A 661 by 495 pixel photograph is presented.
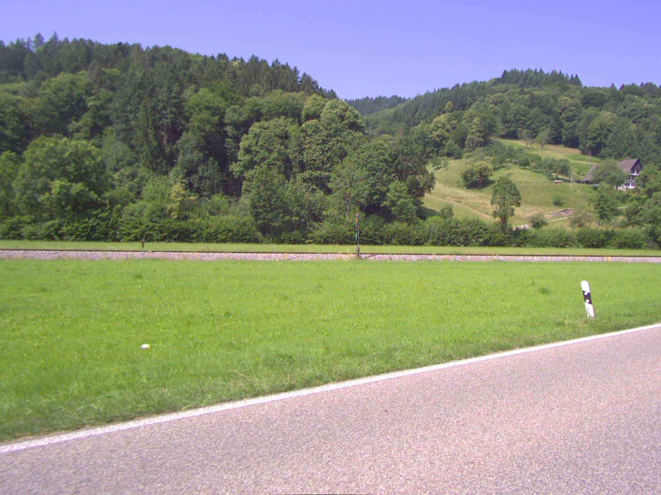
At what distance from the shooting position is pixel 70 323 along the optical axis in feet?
32.3

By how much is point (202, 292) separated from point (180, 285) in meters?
1.70

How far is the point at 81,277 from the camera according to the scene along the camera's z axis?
19.9 meters

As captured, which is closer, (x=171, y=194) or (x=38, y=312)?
(x=38, y=312)

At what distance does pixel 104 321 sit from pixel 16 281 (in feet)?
36.0

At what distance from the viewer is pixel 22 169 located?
6589 centimetres

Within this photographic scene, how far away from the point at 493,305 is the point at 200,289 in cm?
1139

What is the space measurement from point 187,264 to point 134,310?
756 inches

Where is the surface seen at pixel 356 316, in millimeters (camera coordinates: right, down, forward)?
(745, 1878, 11450)

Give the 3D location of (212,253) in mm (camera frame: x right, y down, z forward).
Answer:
(-11909, 632, 40972)

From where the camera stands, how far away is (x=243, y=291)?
641 inches

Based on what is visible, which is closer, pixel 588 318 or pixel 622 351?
pixel 622 351

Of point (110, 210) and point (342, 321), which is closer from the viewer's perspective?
point (342, 321)

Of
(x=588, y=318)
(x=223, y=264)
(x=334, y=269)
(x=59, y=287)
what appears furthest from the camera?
(x=223, y=264)

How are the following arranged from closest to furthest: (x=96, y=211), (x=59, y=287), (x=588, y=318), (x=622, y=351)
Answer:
1. (x=622, y=351)
2. (x=588, y=318)
3. (x=59, y=287)
4. (x=96, y=211)

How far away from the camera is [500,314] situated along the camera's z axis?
1130 centimetres

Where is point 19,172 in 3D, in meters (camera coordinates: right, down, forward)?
(-50.70, -11.83, 66.12)

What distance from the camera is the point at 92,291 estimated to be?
15.1 m

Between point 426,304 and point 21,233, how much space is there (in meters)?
77.6

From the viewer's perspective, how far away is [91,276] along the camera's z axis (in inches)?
788

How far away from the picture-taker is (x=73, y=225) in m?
66.5

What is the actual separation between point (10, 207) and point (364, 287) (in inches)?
3235

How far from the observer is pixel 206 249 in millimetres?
41965
